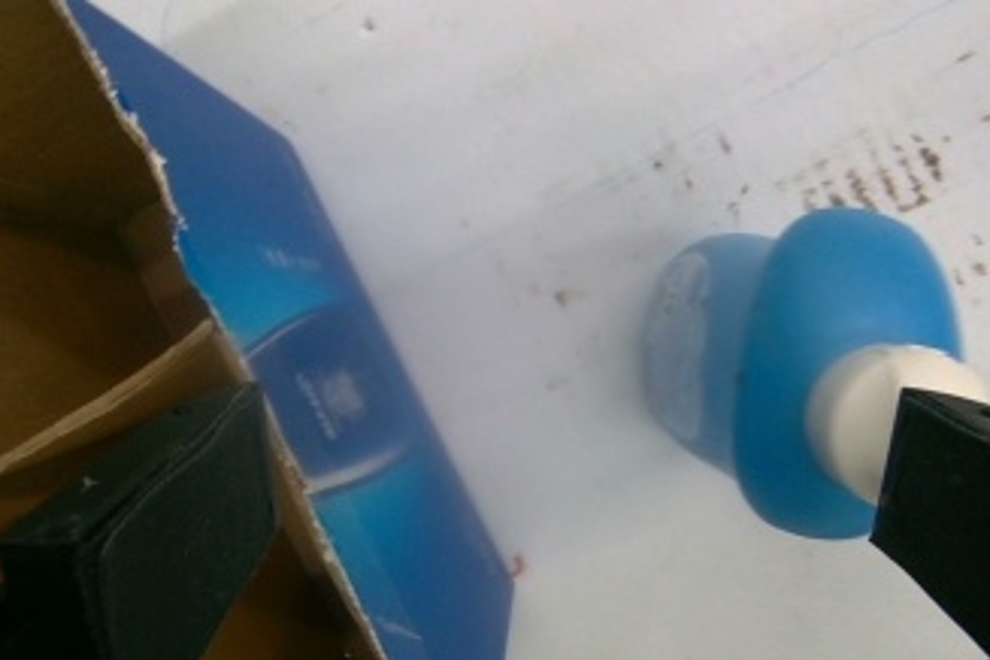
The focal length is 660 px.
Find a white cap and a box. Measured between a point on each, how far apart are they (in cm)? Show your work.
White cap: at (861, 386), depth ≈ 12.9 cm
Box: at (107, 264), depth ≈ 29.6 cm
Gap in the image plane ≈ 25.6 cm
Depth gap = 29.6 - 12.9 = 16.7 cm
Straight-line distance = sqrt(gap in the image plane^2 + depth gap^2) = sqrt(25.6^2 + 16.7^2) = 30.6 cm
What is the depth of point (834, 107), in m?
0.299
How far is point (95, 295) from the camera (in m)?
0.279
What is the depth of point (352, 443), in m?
0.208
